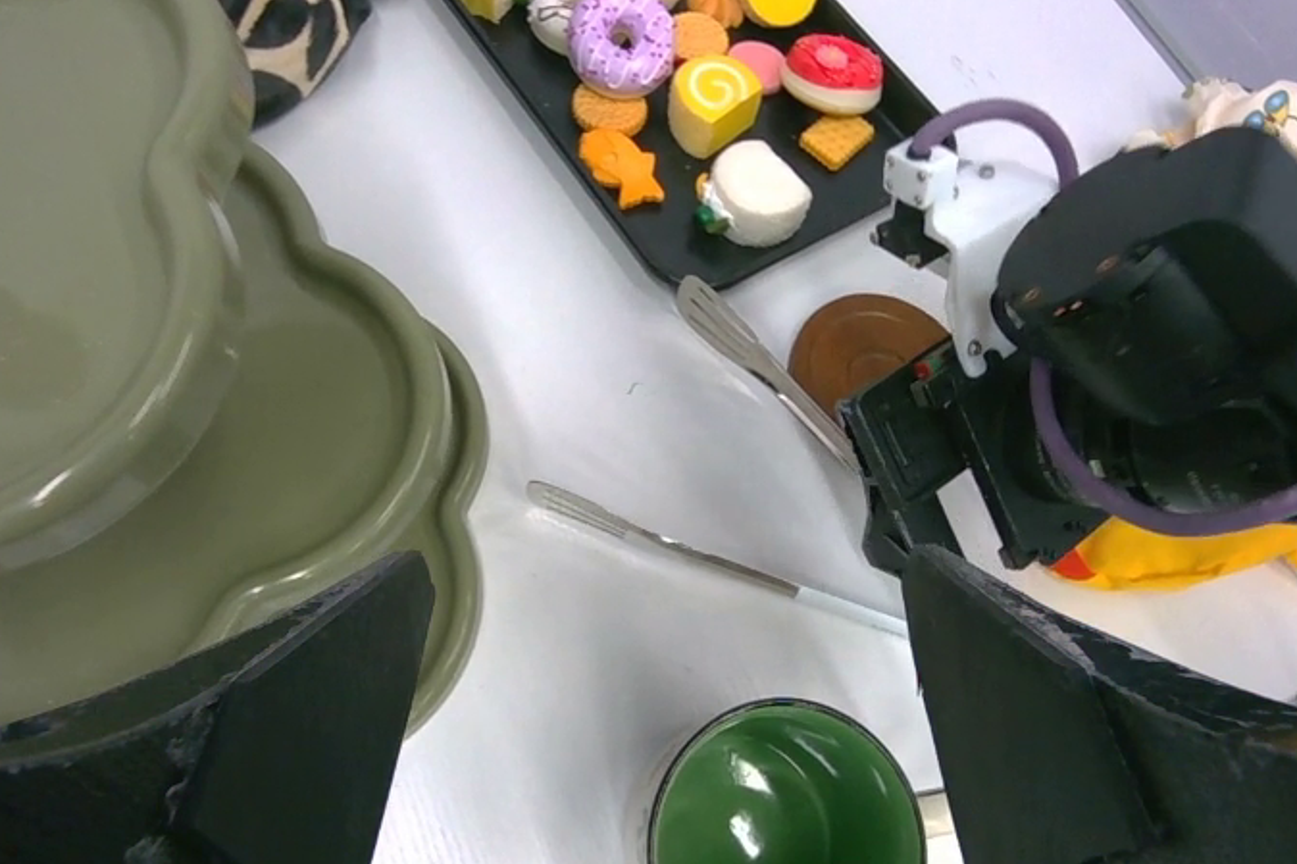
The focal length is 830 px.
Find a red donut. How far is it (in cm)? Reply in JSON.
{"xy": [830, 66], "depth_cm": 53.2}
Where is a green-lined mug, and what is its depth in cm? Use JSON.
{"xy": [791, 820], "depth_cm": 37.2}
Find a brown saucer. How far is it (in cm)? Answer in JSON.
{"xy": [870, 330], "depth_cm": 49.9}
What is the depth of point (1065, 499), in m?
0.309
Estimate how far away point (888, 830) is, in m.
0.315
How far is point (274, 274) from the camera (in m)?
0.314
